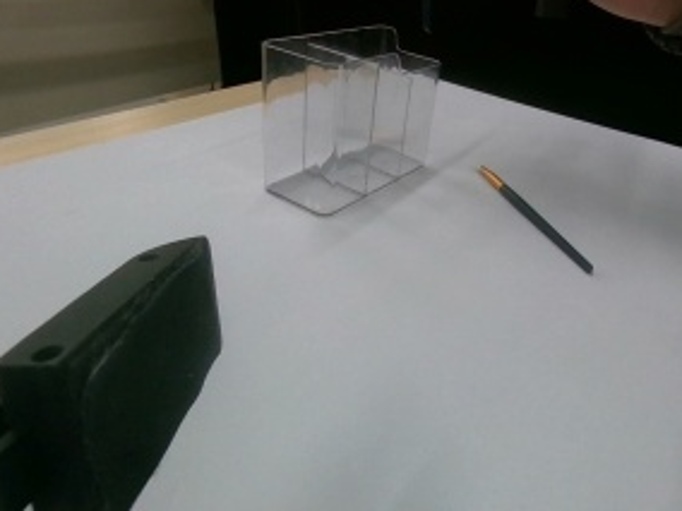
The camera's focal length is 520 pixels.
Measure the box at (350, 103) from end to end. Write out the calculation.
Real size ~ 13.0 cm
Edges: (350, 29), (350, 205)
Size in the image = 205 - 29 = 176 px
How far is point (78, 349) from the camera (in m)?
0.060
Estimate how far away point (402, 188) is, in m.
0.392
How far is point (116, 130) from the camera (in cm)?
45.7
